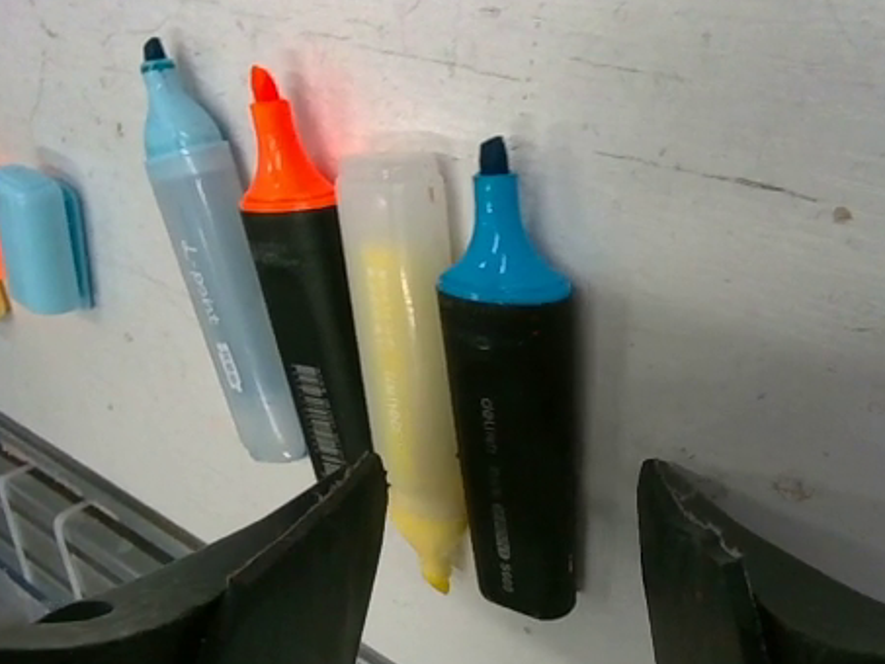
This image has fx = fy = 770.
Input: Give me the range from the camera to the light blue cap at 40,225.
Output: 8.4 in
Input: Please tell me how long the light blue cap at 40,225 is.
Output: 1.7 in
